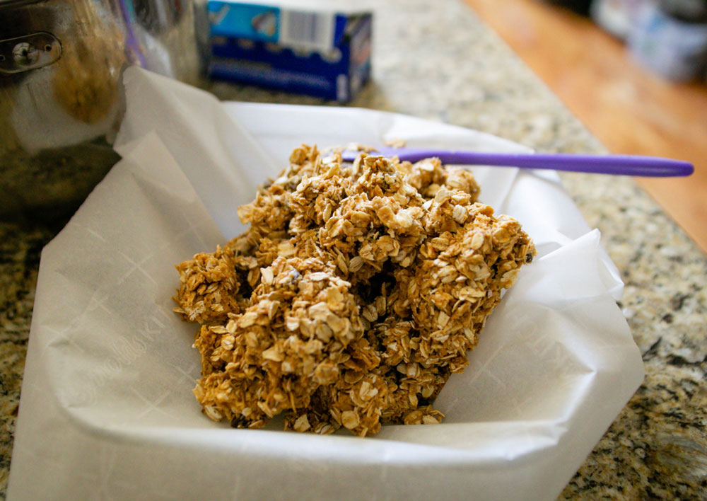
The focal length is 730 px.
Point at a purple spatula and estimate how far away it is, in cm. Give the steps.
Position in the image: (548, 161)
Edge pixels: (345, 153), (693, 170)
Size in pixels = sqrt((693 - 345)^2 + (170 - 153)^2) = 348 px
Actual size: about 19.0 cm
Distance from the camera = focal length * actual size / size in pixels = 730 * 19.0 / 348 = 39.9 cm
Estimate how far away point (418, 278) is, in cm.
32.0
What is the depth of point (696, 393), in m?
0.362
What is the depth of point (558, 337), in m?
0.320
